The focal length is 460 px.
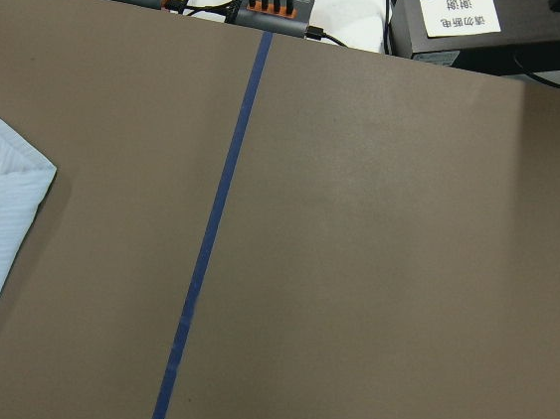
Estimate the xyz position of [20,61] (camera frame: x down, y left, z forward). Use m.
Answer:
(-0.144, 0.251, 0.447)

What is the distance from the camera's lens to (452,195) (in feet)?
1.351

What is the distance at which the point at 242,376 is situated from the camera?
37.5 centimetres

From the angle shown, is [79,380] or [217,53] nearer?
[79,380]

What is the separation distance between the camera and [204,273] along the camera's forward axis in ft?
1.300

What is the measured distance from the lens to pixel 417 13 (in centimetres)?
49.6

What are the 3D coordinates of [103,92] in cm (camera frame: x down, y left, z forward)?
(-11.1, 16.7, 43.8)

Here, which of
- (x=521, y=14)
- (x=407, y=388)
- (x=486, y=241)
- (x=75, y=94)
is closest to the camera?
(x=407, y=388)

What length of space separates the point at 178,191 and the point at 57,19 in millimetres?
220

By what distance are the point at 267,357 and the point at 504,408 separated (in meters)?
0.196

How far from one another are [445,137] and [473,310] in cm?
15.7

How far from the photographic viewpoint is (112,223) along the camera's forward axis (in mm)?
408

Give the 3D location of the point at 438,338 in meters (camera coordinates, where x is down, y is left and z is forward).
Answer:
(0.107, -0.132, 0.382)

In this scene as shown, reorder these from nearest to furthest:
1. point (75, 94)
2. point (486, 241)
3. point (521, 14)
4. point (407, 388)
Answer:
point (407, 388), point (486, 241), point (75, 94), point (521, 14)

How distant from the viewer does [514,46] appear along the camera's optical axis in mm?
491

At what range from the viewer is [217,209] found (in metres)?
0.410

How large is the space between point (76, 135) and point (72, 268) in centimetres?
12.4

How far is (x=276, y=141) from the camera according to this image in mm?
425

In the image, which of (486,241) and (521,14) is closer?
(486,241)

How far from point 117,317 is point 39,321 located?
66 mm

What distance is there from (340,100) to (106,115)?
0.220 metres

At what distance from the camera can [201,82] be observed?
0.440 m

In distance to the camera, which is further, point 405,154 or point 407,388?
point 405,154
